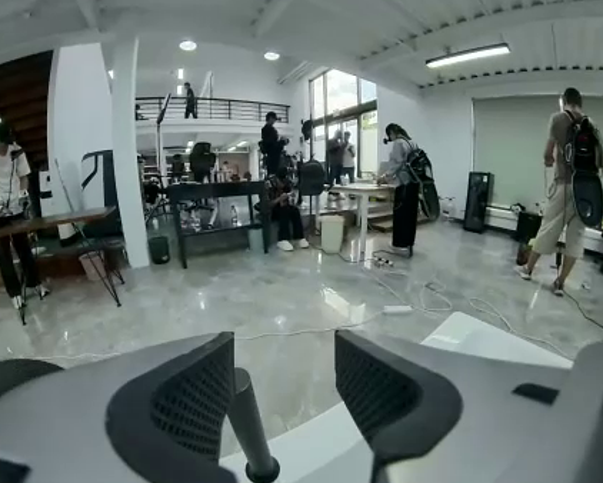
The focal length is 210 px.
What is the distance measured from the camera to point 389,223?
362.2cm

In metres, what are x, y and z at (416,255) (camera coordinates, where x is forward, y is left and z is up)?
(2.535, -1.430, -0.179)

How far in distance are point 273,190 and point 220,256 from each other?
110.8 cm

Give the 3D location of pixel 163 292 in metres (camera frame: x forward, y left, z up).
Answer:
(1.657, 1.192, -0.458)

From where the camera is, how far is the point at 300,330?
1329 mm

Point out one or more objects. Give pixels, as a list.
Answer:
- slim black handle [249,423]

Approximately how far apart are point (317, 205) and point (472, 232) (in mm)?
3003

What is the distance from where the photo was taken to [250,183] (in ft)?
7.472

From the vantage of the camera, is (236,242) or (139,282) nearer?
(139,282)

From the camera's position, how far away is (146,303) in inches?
57.66

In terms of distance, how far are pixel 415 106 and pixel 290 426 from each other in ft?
19.108

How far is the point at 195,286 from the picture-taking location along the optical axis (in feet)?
5.846

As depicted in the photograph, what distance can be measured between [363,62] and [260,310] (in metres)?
4.021

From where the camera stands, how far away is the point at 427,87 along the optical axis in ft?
12.401

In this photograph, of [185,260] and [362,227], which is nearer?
[185,260]

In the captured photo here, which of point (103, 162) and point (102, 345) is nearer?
point (102, 345)

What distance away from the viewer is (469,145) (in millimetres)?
3576

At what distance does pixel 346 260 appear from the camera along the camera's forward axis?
241.1 centimetres
